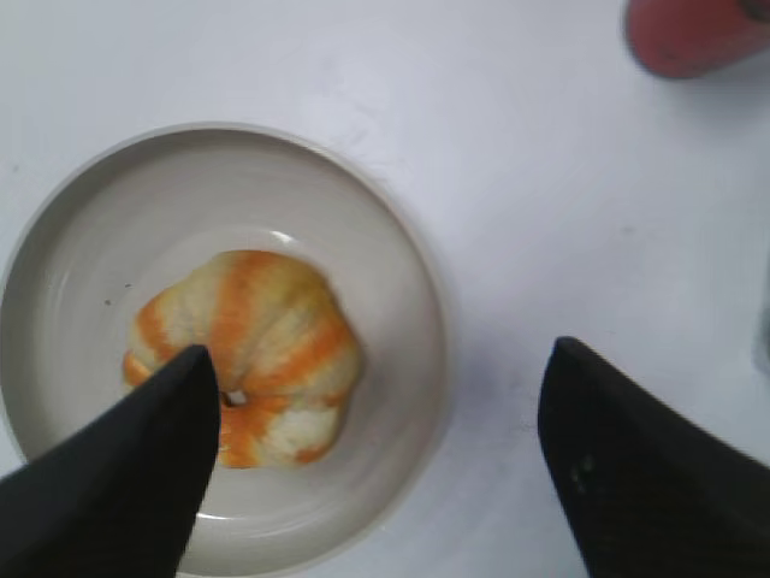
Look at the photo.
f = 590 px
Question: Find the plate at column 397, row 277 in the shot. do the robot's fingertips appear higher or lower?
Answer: lower

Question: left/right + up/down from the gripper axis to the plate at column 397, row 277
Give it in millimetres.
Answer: right by 10 millimetres / down by 48 millimetres

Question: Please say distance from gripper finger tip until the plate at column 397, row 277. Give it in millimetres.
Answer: 163 millimetres

